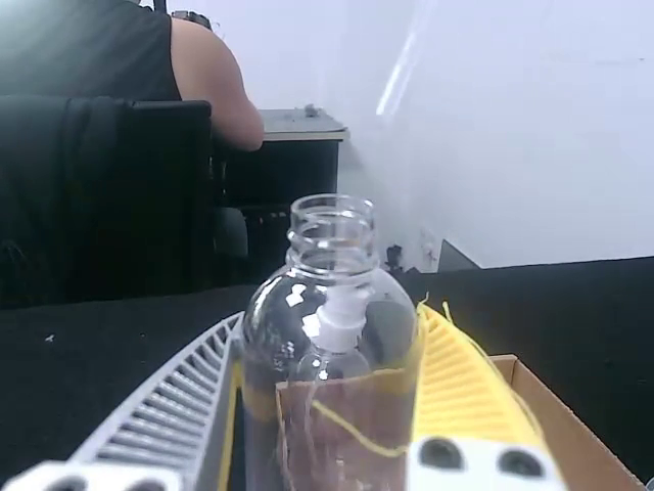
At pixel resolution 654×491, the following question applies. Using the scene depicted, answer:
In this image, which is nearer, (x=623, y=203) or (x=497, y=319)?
(x=497, y=319)

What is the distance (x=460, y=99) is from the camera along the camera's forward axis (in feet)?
4.39

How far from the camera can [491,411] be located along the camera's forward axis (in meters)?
0.09

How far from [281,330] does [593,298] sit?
1.622 feet

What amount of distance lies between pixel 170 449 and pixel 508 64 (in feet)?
4.03

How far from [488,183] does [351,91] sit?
3.040 ft

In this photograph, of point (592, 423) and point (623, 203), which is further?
point (623, 203)

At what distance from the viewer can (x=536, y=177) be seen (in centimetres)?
104.3

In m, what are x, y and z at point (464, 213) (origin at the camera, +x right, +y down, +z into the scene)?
(0.437, -0.075, 1.358)

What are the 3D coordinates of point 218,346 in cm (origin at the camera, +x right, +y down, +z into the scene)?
(-2.2, 2.5, 10.8)

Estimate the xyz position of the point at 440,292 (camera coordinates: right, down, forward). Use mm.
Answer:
(133, 56, 491)

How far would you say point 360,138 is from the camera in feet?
6.54

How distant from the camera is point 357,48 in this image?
73.40 inches

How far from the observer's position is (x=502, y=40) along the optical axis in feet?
3.71

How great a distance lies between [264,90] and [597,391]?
1889 millimetres

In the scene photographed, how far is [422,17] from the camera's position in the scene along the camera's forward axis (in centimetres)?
152.6

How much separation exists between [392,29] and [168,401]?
1.82 metres

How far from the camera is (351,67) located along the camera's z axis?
6.280ft

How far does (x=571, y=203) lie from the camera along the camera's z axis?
0.94m

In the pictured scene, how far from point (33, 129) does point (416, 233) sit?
132.4 centimetres

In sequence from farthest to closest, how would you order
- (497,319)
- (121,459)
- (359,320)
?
(497,319) > (359,320) > (121,459)

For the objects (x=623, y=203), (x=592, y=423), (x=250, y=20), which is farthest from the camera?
(x=250, y=20)

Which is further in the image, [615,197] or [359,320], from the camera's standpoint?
[615,197]
